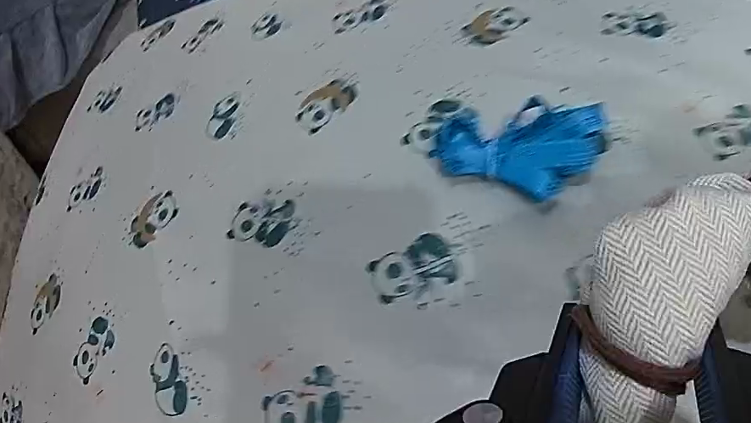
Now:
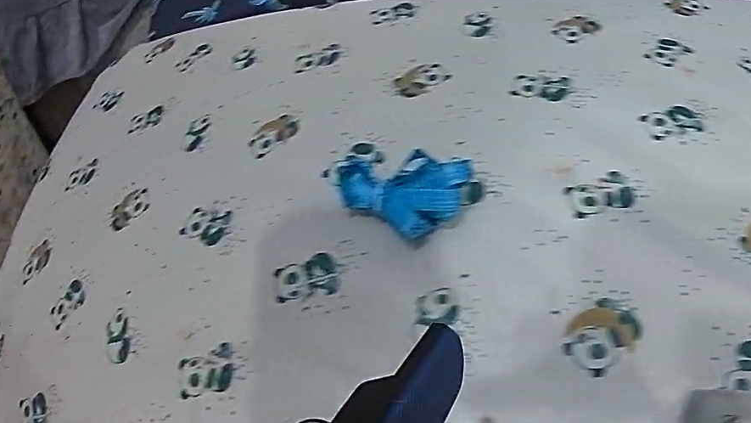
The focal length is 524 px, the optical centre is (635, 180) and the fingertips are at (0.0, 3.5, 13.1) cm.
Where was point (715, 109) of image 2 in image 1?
out of view
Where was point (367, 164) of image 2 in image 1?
[468, 121]
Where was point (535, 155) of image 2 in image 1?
[654, 96]
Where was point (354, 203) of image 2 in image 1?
[457, 169]
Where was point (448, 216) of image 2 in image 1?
[580, 171]
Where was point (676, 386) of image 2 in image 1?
out of view
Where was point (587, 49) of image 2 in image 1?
out of view
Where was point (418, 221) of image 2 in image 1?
[552, 180]
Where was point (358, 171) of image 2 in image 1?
[461, 129]
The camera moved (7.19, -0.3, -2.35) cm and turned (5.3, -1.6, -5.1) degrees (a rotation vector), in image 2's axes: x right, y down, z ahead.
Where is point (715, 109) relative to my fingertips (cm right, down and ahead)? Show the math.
Match in image 1: out of view, so can't triangulate
Depth ~ 32.2 cm
Right of the camera = (x - centre x) * depth / focal length = (715 - 635) * 32.2 / 524 = 4.9 cm
Down from the camera = (y - centre y) * depth / focal length = (109 - 180) * 32.2 / 524 = -4.4 cm
Offset = (right, down, depth) - fingertips = (4.9, -4.4, 32.2) - (0.0, 3.5, 13.1) = (4.9, -7.9, 19.1) cm
Between the fingers? no
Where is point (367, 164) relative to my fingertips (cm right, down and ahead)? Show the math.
Match in image 1: (468, 121)
Lens distortion: too large to triangulate
Depth ~ 23.4 cm
Right of the camera ~ -13.2 cm
Down from the camera ~ -0.8 cm
Offset = (right, down, depth) - fingertips = (-13.2, -0.8, 23.4) - (0.0, 3.5, 13.1) = (-13.2, -4.3, 10.3) cm
Between the fingers? no
